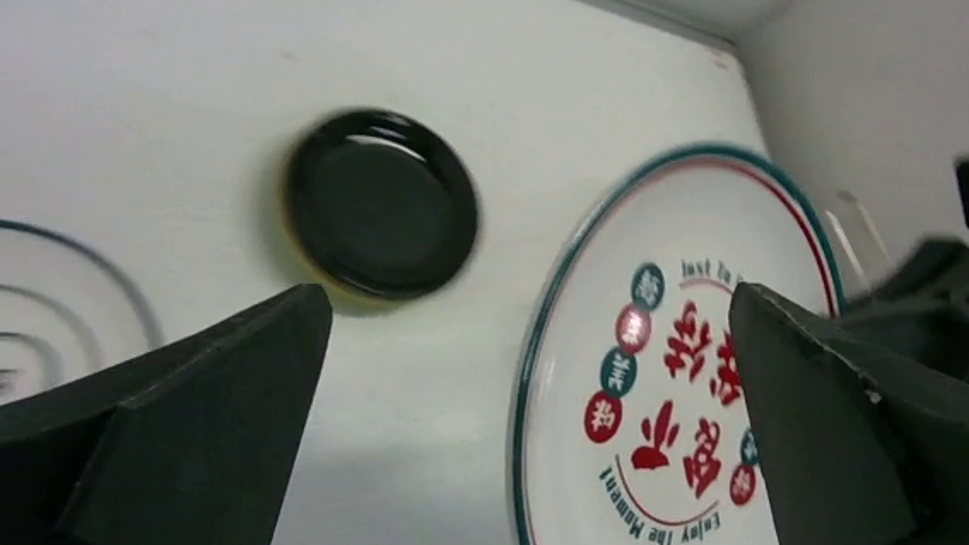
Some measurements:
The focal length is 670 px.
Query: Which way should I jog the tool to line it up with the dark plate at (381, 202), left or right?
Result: The dark plate at (381, 202)? left.
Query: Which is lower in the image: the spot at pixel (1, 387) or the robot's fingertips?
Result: In the image, the spot at pixel (1, 387) appears lower than the robot's fingertips.
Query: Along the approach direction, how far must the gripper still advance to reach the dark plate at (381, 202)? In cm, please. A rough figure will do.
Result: 25cm from the fingertips.
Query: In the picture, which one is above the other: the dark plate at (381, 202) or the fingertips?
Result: The dark plate at (381, 202) appears above the fingertips in the picture.
